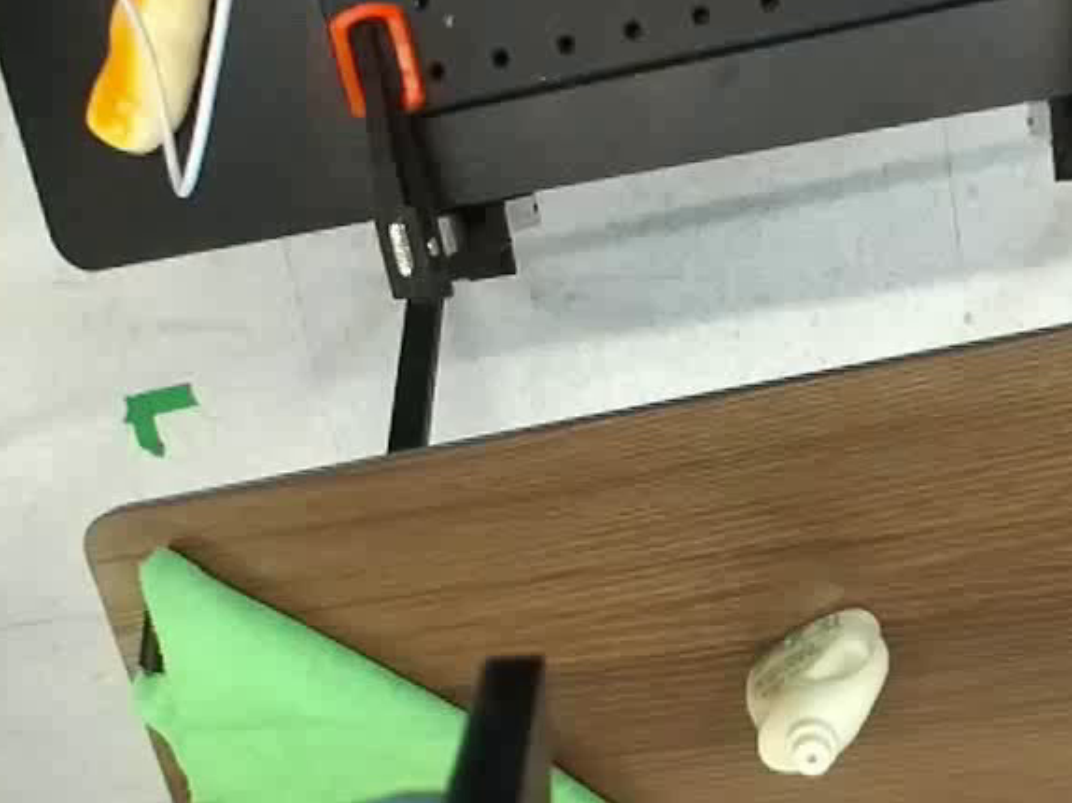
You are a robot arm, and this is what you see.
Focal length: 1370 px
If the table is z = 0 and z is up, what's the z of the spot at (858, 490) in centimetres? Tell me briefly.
Relative to the table, the height of the spot at (858, 490) is 0 cm.

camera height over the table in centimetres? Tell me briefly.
The lens's height over the table is 55 cm.

